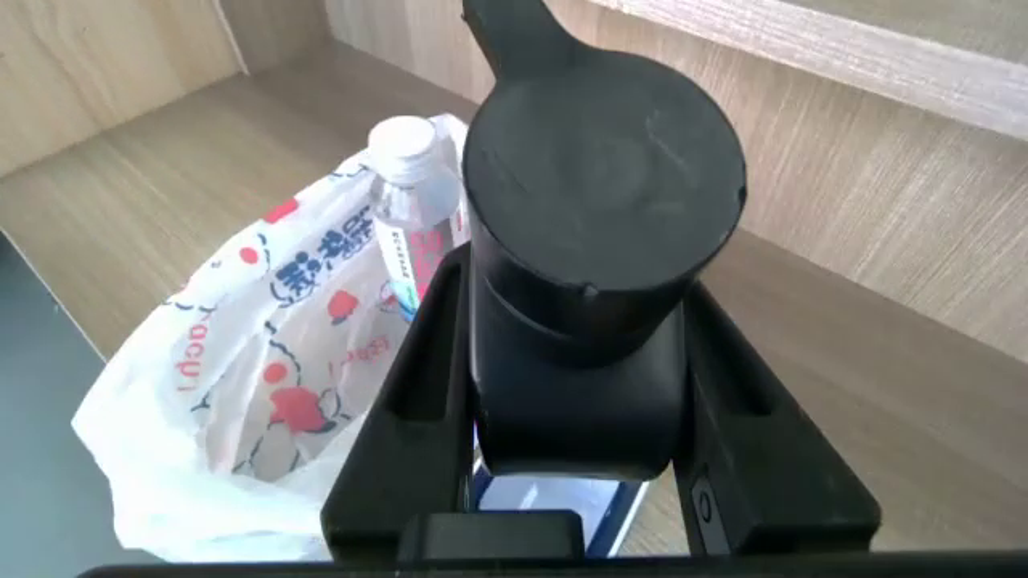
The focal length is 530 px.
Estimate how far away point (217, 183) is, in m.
0.582
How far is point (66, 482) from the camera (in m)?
1.100
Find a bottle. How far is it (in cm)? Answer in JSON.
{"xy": [415, 187], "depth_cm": 30.4}
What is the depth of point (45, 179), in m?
0.589
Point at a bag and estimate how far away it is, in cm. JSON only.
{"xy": [219, 419], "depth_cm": 37.7}
